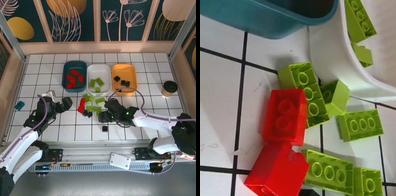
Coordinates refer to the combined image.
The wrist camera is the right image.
The red brick @ (284, 116) is approximately 3.8 cm in width.
A straight line from the red brick @ (284, 116) to the dark teal tray @ (249, 14) would be 9.4 cm long.
The camera's distance to the dark teal tray @ (249, 14) comes out to 23.1 cm.
